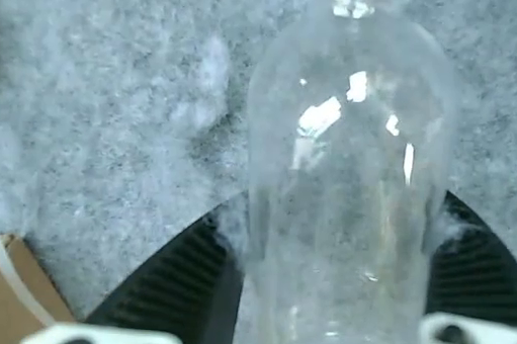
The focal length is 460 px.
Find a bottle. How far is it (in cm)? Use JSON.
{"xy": [353, 99], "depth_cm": 10.7}
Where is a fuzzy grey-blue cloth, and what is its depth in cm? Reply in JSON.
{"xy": [125, 9], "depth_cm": 10.7}
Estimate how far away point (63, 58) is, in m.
0.113
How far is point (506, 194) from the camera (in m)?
0.133
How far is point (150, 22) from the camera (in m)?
0.108
